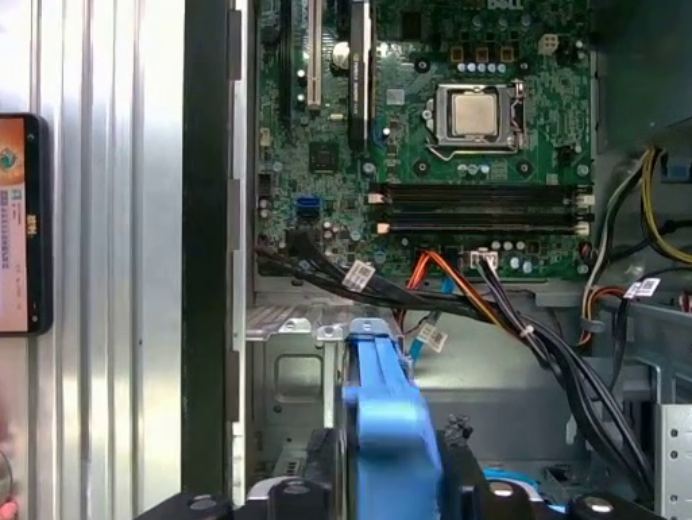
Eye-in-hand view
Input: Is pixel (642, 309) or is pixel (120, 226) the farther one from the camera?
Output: pixel (120, 226)
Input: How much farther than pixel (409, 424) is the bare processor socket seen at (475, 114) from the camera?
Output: 25.4 cm
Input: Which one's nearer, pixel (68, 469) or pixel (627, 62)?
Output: pixel (627, 62)
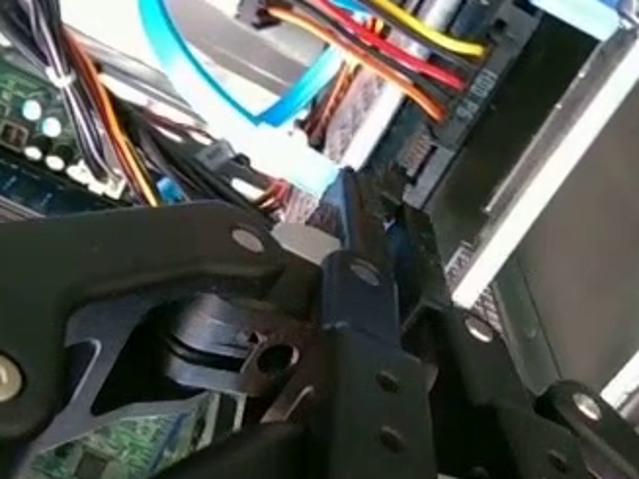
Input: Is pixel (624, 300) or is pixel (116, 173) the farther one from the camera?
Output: pixel (116, 173)
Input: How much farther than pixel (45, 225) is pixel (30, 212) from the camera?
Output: 20.5 cm
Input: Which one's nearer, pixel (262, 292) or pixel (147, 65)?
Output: pixel (262, 292)
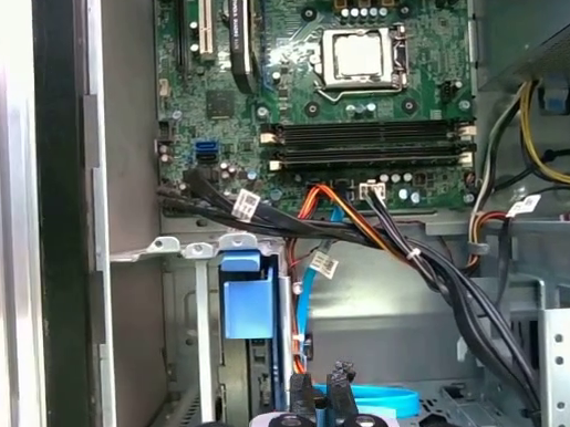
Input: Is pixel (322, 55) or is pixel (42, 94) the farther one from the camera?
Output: pixel (322, 55)
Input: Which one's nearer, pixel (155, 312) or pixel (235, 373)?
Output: pixel (235, 373)
